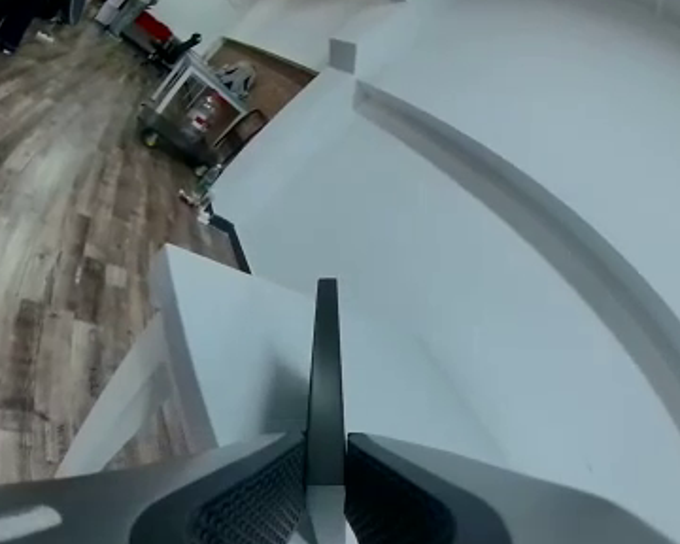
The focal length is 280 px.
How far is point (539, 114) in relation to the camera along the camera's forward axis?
97.9 cm

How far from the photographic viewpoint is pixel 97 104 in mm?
1713

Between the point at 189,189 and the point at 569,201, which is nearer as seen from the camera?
the point at 569,201

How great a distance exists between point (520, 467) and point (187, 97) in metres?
6.119

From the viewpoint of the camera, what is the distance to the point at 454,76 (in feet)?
4.203

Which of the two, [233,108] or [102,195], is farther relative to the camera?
[233,108]

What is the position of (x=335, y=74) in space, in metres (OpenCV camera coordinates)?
(-0.028, -1.394, 1.819)

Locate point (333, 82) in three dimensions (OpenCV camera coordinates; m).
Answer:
(-0.041, -1.314, 1.798)

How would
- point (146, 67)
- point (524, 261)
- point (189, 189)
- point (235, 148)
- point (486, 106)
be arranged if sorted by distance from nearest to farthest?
1. point (524, 261)
2. point (486, 106)
3. point (189, 189)
4. point (235, 148)
5. point (146, 67)

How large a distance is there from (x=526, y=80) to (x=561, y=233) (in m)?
0.741

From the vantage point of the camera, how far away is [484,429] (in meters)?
0.818

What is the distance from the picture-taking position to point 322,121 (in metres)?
1.838

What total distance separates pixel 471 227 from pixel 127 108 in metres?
3.040

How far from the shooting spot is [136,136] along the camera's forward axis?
1.926 m

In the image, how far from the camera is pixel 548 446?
0.713 meters

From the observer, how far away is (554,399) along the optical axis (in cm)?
76.2

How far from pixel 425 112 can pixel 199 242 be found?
1491 millimetres

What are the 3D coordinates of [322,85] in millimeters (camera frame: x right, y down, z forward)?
(-121, -1323, 1852)

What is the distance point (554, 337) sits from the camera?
83.3cm

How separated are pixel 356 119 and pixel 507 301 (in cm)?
146.5

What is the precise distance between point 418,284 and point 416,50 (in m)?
1.465

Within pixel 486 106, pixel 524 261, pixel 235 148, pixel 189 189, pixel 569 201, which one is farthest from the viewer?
pixel 235 148

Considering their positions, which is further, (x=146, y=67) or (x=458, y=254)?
(x=146, y=67)
